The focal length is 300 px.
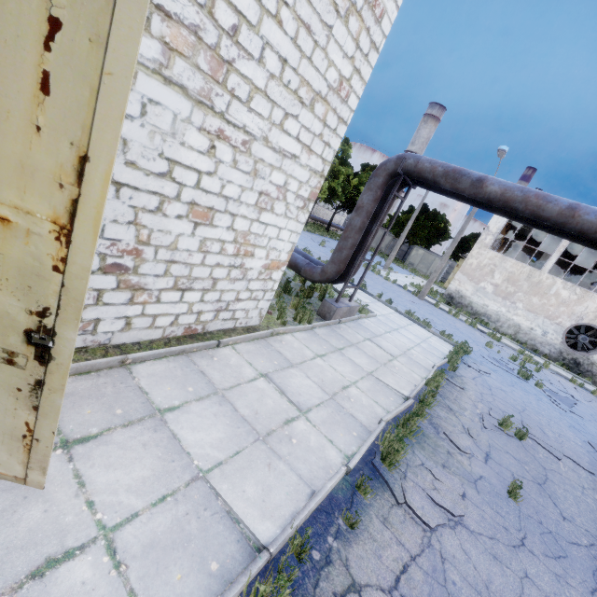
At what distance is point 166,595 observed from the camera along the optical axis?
2365 millimetres

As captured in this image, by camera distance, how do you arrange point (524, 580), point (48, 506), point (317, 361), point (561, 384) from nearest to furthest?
point (48, 506)
point (524, 580)
point (317, 361)
point (561, 384)

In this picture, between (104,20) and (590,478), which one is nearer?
(104,20)

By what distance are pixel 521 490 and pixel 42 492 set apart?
24.5ft

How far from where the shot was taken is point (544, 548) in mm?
4562

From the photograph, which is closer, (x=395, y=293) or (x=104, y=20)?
(x=104, y=20)

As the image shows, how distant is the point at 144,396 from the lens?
397cm

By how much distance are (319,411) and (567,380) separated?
20.5 meters

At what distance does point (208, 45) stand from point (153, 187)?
1.76m

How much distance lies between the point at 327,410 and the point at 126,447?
3.23m

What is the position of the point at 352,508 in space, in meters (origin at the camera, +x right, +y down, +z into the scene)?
(0.68, 2.66, 3.78)

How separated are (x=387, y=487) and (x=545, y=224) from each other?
7.17m

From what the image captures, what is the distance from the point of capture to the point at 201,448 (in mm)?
3650

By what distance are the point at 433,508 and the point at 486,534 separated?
844 mm

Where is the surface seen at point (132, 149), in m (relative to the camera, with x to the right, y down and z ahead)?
(-1.91, -1.72, 3.44)

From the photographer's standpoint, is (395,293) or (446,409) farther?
(395,293)

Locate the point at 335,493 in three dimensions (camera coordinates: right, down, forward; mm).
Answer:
(478, 2534, 3871)

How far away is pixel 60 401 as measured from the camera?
6.61ft

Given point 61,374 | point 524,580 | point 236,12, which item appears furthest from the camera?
point 524,580

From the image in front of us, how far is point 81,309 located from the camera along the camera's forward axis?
179 cm

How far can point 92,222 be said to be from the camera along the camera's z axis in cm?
162

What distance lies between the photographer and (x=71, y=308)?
179 cm

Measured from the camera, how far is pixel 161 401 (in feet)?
13.2
